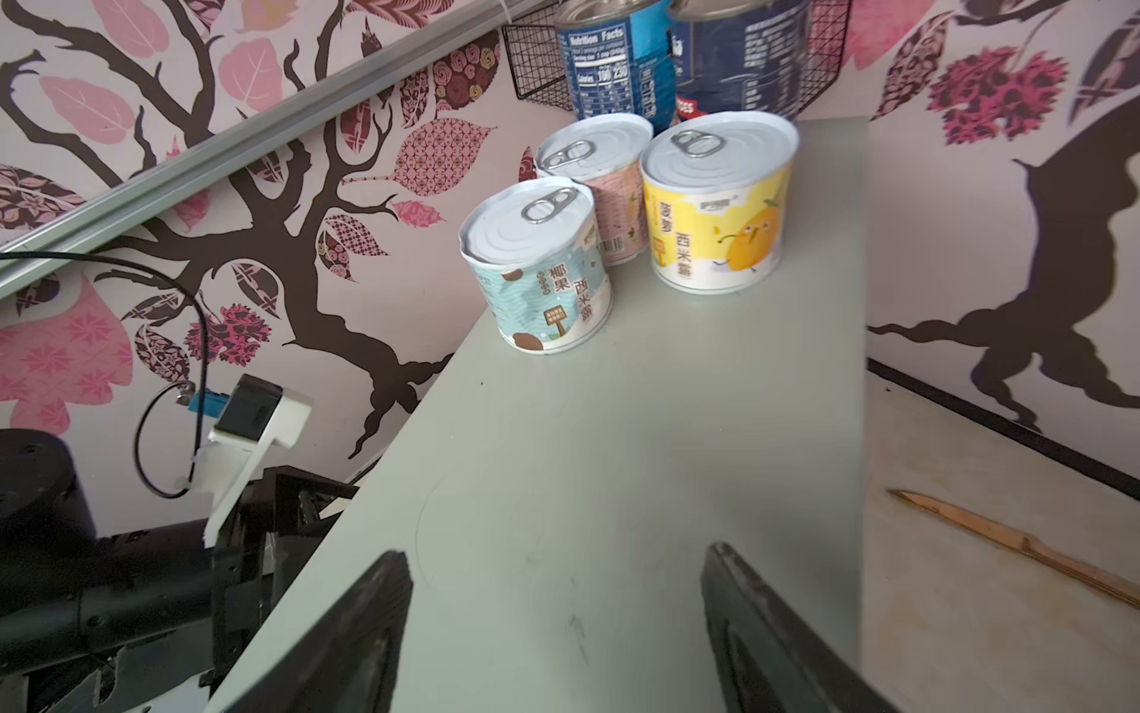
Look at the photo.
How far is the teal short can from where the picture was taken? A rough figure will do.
Around 8 inches

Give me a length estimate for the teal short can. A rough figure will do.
Around 4 inches

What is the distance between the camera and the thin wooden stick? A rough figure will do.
Around 15 inches

